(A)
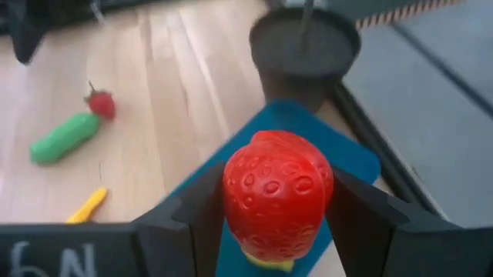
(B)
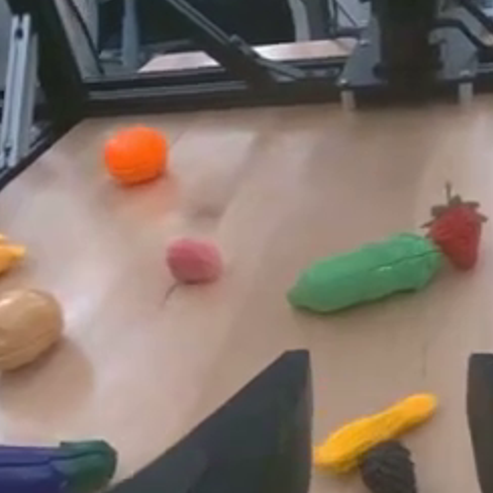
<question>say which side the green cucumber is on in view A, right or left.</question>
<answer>left</answer>
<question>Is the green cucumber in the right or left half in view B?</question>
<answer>right</answer>
